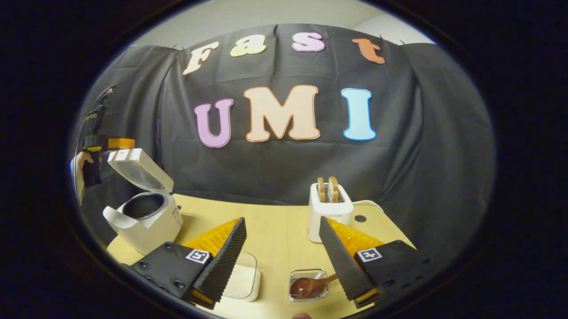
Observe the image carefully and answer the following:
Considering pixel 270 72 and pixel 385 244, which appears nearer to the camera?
pixel 385 244

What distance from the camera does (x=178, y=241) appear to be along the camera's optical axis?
0.329m

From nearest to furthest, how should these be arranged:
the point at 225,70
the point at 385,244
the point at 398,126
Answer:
the point at 385,244, the point at 398,126, the point at 225,70

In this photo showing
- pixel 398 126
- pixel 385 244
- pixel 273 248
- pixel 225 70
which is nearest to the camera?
pixel 385 244

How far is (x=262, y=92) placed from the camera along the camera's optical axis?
629 mm

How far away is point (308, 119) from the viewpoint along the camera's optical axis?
25.34 inches

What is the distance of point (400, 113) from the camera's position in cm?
53.0

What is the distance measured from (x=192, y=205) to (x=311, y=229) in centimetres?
59.5

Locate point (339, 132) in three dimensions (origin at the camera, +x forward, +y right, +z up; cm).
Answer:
(63.8, 26.8, 16.0)

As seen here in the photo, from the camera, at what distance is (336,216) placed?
0.347m

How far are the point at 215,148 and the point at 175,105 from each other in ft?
1.667

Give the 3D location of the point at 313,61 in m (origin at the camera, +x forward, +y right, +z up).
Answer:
(0.565, 0.156, 0.607)

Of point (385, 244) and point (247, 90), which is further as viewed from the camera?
point (247, 90)

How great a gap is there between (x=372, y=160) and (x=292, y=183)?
43.8cm

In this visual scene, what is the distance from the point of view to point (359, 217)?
49.7 cm

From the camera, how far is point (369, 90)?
0.557m

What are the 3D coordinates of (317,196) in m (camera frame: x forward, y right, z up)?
(0.437, 0.109, -0.126)

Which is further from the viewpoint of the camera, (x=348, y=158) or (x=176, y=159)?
(x=176, y=159)

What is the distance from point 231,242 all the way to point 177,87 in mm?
1150

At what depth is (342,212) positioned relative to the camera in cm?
34.6

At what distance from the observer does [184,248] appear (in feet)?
0.203

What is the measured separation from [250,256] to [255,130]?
614 mm

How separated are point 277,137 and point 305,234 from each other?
500 mm
